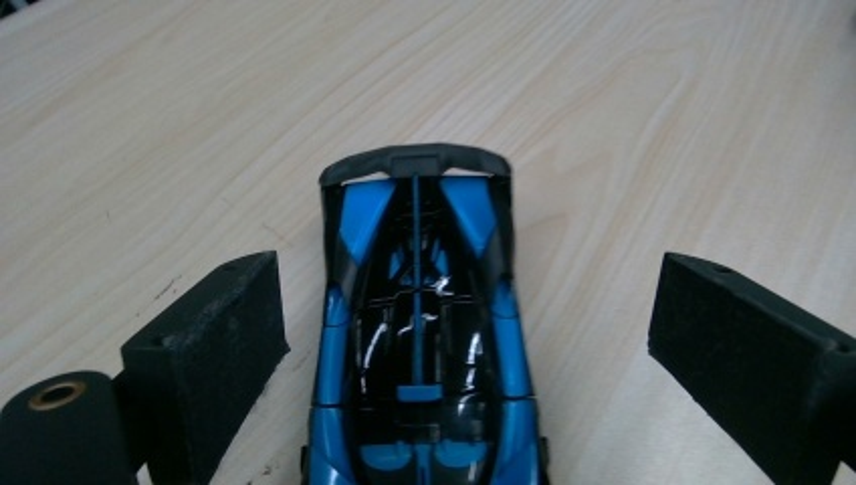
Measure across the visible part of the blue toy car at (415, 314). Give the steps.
Real size ~ 5.8 cm
Edge pixels: (324, 314), (517, 314)
Apparent size = 517 - 324 = 193 px
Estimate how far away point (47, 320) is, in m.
0.17
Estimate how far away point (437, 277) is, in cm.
13.6
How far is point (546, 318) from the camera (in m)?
0.16
